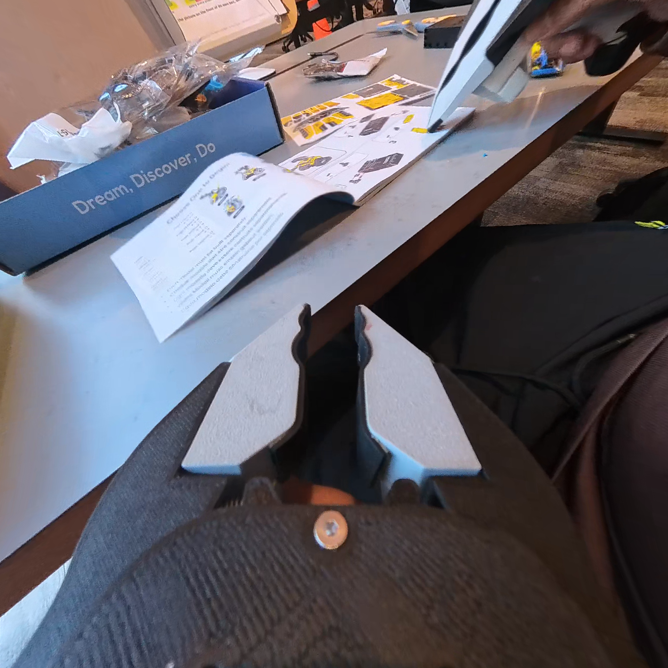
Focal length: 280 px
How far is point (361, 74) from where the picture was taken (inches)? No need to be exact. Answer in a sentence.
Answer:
Seen from the camera, point (361, 74) lies at a depth of 17 in.
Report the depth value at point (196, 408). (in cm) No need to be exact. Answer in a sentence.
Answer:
The range from the camera to point (196, 408) is 8 cm.
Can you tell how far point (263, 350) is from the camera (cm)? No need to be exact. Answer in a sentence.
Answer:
Looking through the camera, point (263, 350) is about 10 cm away.
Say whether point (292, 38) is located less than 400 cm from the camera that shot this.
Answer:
yes
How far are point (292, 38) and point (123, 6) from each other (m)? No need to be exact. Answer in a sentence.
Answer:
The direct distance between point (292, 38) and point (123, 6) works out to 2.17 m.
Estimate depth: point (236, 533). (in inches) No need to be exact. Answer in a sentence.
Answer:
Point (236, 533) has a depth from the camera of 2 in.
